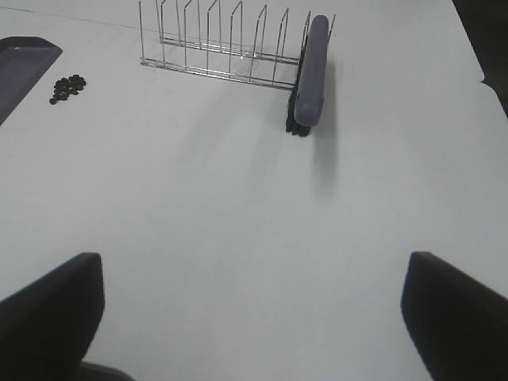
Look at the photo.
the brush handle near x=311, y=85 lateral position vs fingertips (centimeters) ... right by 6.5
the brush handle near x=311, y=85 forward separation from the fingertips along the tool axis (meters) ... 0.312
